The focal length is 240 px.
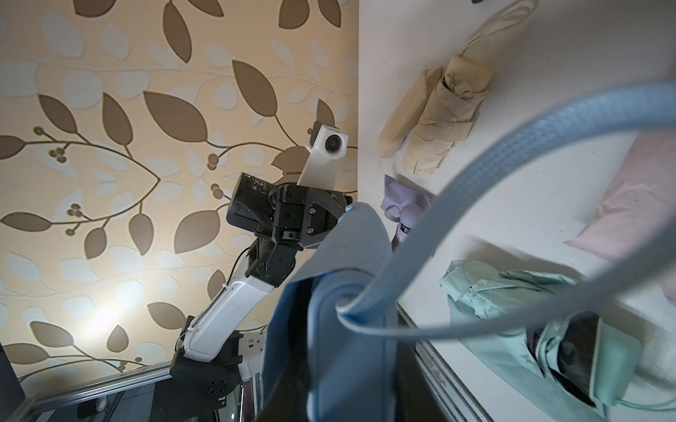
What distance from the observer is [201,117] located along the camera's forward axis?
2.058ft

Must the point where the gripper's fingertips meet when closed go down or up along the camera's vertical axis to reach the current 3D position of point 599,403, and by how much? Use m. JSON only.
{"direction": "down", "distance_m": 0.096}

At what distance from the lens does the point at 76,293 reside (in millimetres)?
647

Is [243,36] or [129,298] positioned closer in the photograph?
[243,36]

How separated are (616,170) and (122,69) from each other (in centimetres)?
86.9

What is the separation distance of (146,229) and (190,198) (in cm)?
14.1

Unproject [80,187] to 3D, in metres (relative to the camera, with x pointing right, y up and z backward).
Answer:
(-0.657, 0.045, -0.590)

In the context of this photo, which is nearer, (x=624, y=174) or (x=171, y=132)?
(x=624, y=174)

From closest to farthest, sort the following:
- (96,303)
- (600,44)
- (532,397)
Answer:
1. (600,44)
2. (532,397)
3. (96,303)

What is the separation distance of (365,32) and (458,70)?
1.318ft

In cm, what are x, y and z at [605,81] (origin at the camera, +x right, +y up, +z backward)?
(20.9, 9.3, -18.9)

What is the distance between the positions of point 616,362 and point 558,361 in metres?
0.034

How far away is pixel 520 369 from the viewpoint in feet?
0.859

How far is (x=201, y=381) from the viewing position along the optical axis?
38.9 cm

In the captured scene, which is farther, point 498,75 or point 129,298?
point 129,298

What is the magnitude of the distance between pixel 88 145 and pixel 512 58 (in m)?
0.862

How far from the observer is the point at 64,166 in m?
0.571

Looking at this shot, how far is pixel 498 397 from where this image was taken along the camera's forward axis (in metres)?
0.314

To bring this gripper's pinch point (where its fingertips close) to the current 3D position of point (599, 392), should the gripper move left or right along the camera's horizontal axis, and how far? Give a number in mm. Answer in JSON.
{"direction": "right", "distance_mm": 194}

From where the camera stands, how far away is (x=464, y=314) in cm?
28.4

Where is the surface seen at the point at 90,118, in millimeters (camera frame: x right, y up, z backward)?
(-602, 196, -561)

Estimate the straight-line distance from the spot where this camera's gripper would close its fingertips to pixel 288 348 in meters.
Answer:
0.023

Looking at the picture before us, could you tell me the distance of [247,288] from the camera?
1.204 feet

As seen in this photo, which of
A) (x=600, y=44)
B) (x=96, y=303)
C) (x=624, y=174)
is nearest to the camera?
(x=624, y=174)

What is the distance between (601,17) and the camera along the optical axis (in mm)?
188

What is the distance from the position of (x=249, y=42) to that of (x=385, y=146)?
0.465m

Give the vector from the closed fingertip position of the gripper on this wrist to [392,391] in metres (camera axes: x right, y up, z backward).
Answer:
(0.015, -0.003, 0.021)
